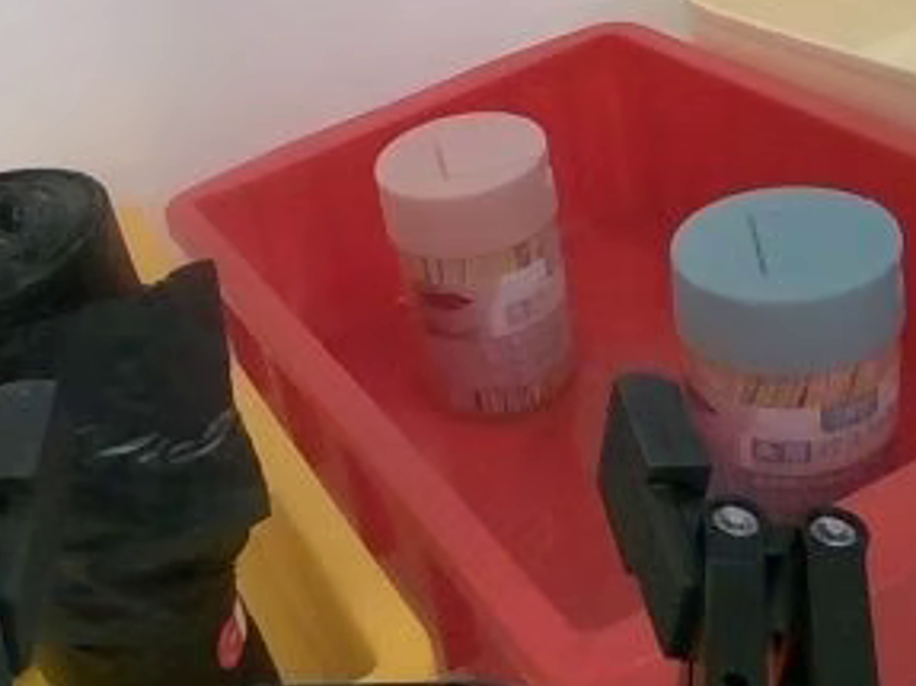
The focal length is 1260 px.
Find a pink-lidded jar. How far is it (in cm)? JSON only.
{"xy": [470, 199], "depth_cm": 37.2}
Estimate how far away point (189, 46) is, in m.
0.444
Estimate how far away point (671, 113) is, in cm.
46.2
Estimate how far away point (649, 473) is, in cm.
16.0
